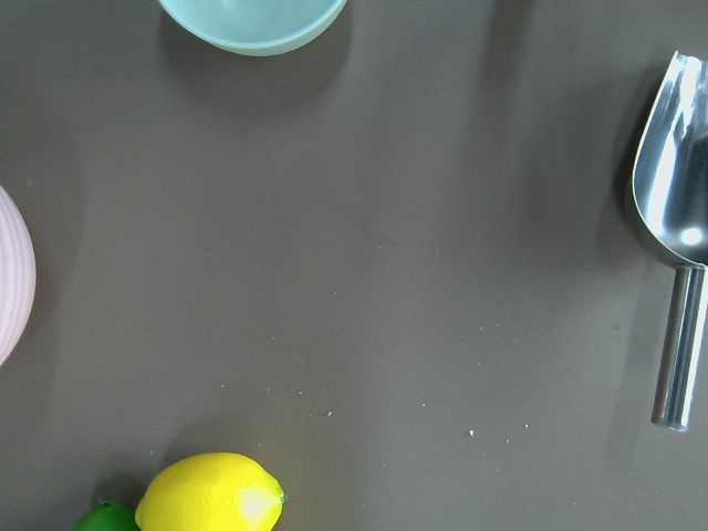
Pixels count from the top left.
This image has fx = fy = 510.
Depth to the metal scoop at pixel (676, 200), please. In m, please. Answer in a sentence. The estimated depth of the metal scoop at pixel (676, 200) from the camera is 0.327 m.
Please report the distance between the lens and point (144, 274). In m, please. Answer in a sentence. The depth of point (144, 274) is 0.363 m.
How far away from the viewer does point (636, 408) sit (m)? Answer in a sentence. The camera is separated from point (636, 408) by 0.346 m.
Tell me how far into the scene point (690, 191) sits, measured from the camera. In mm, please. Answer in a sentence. The distance from the camera to point (690, 191) is 329 mm.
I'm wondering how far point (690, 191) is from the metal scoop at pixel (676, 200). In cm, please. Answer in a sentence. The direct distance between the metal scoop at pixel (676, 200) and point (690, 191) works out to 1.3 cm.
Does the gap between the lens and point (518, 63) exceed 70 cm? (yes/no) No.
